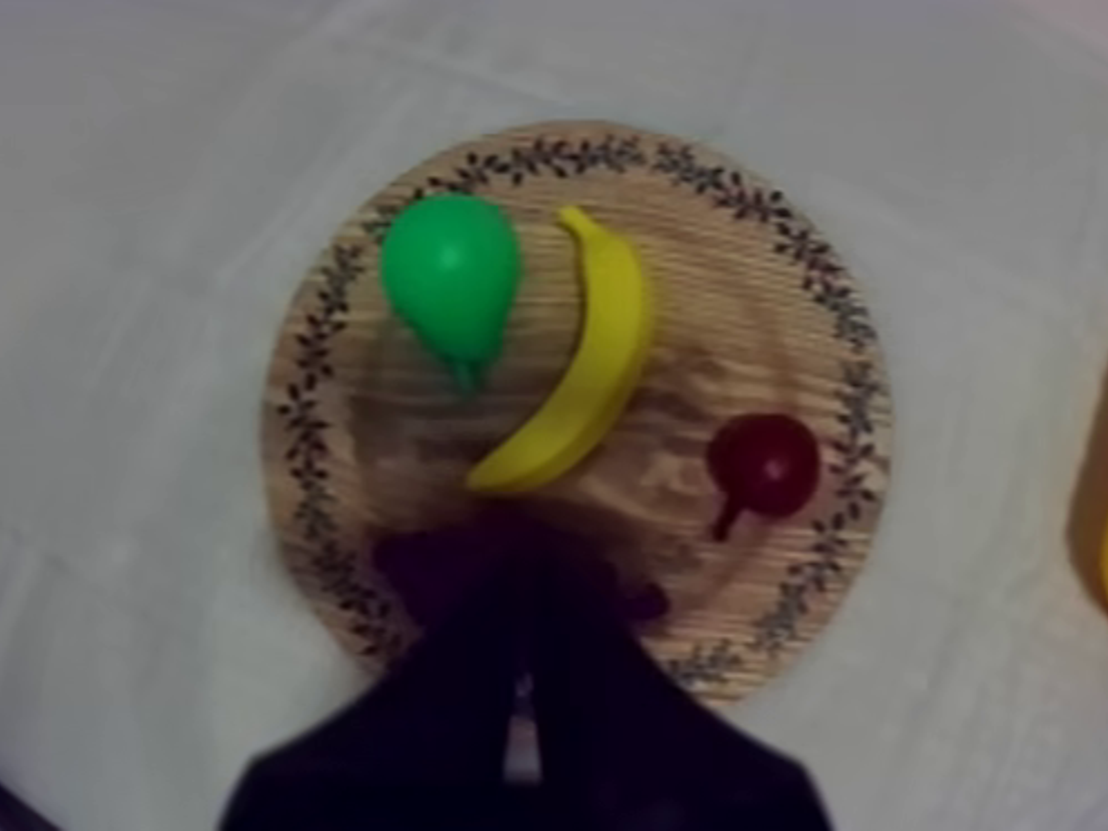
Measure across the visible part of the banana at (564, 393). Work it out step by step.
Actual size ≈ 12.4 cm
Endpoints: (532, 488), (619, 236)
Apparent size = √((619 - 532)² + (488 - 236)²) = 267 px
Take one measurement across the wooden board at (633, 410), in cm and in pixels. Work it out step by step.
Actual size ≈ 30.5 cm
Endpoints: (270, 369), (887, 439)
Apparent size = √((887 - 270)² + (439 - 369)²) = 621 px
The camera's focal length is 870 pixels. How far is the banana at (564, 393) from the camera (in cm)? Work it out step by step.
Distance = focal length · actual size / apparent size = 870 · 12.4 / 267 = 40.4 cm
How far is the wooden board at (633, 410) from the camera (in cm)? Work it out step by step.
Distance = focal length · actual size / apparent size = 870 · 30.5 / 621 = 42.7 cm
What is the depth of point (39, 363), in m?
0.427
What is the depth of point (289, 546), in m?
0.397
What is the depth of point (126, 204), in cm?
44.3
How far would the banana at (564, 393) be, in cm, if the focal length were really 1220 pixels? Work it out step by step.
Distance = focal length · actual size / apparent size = 1220 · 12.4 / 267 = 56.7 cm
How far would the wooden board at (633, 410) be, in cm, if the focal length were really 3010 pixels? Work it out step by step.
Distance = focal length · actual size / apparent size = 3010 · 30.5 / 621 = 147.8 cm
